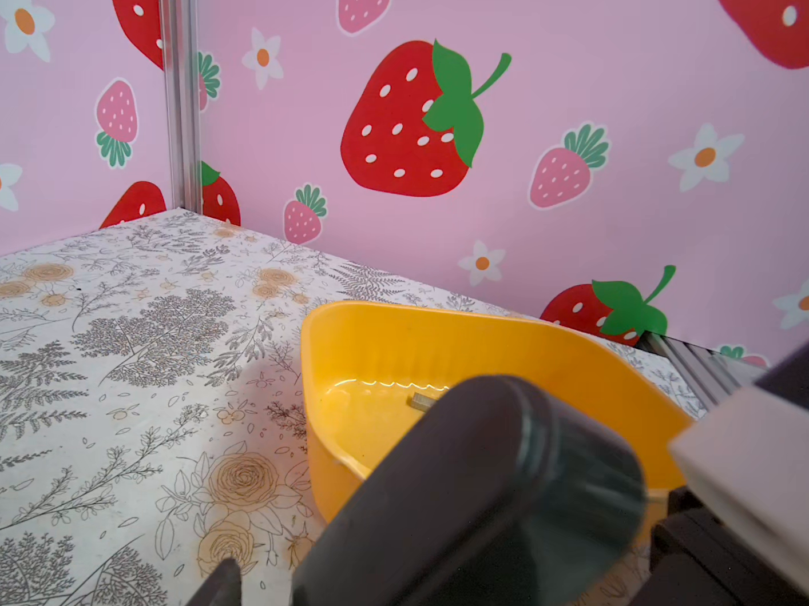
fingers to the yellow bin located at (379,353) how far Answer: 8.6 inches
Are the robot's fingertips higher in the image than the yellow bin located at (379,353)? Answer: no
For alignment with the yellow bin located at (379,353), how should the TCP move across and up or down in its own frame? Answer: 1.0 inches right, 1.9 inches down
